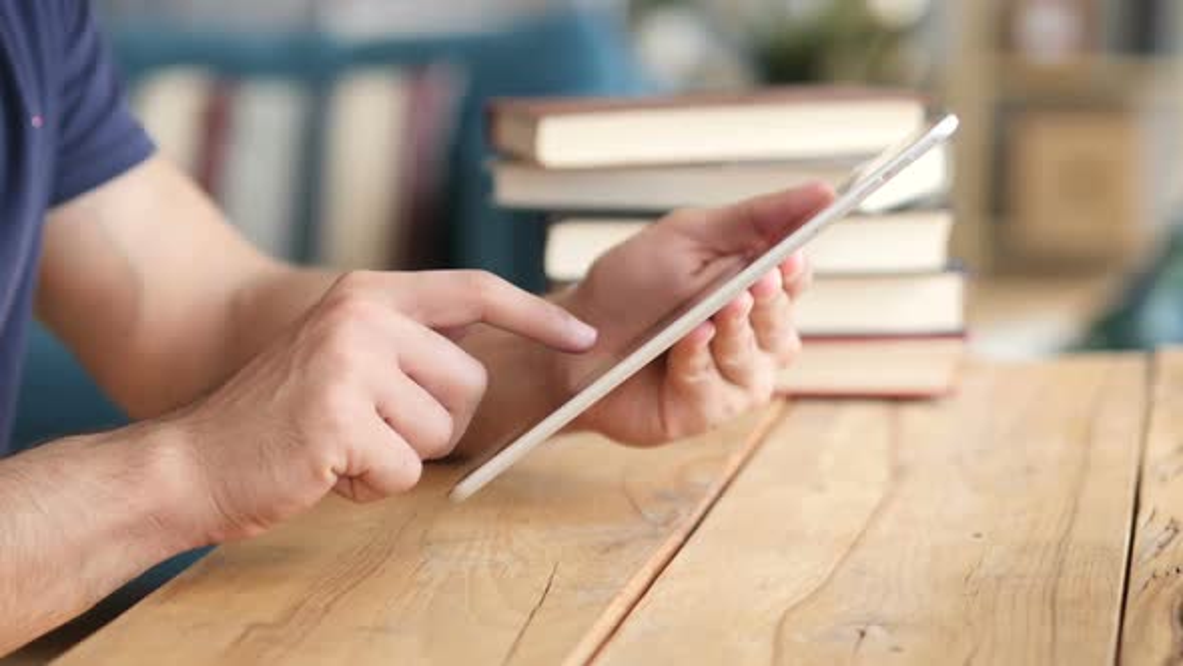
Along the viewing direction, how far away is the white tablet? 1023 millimetres.
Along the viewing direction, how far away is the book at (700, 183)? 1367 millimetres.
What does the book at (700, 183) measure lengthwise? 228 millimetres.
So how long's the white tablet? 237 millimetres.
